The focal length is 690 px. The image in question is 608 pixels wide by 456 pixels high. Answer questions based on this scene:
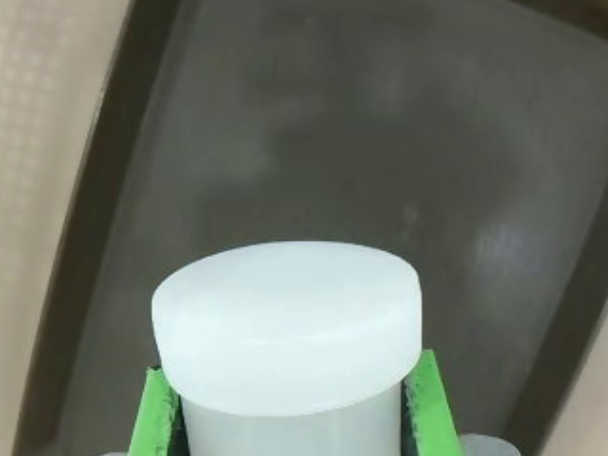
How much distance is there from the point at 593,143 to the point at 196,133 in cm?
21.2

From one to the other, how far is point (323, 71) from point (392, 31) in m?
0.041

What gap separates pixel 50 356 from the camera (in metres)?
0.377

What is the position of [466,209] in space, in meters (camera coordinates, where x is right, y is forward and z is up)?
(0.085, 0.355, 0.010)

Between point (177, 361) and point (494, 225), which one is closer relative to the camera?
point (177, 361)

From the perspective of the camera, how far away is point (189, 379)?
12.6 centimetres

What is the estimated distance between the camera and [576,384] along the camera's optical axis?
0.367m

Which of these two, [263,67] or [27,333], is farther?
[27,333]

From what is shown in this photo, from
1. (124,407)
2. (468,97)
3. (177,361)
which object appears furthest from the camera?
(124,407)

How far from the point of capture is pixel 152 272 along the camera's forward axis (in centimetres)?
38.0

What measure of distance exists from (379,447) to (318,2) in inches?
10.65

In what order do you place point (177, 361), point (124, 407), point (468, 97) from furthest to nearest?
1. point (124, 407)
2. point (468, 97)
3. point (177, 361)

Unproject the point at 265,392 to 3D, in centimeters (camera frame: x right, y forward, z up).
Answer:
(-0.7, 12.1, -2.9)

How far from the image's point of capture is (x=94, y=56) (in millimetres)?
369

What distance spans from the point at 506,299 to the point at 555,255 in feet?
0.117

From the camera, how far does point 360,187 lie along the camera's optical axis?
1.179 ft

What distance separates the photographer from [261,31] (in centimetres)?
35.4

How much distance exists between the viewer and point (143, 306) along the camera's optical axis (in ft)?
1.260

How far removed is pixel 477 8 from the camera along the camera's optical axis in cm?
33.8

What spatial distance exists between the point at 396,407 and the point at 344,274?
1.13 inches

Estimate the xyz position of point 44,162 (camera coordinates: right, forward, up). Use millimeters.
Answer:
(-151, 382, 39)

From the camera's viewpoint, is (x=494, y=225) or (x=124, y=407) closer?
(x=494, y=225)
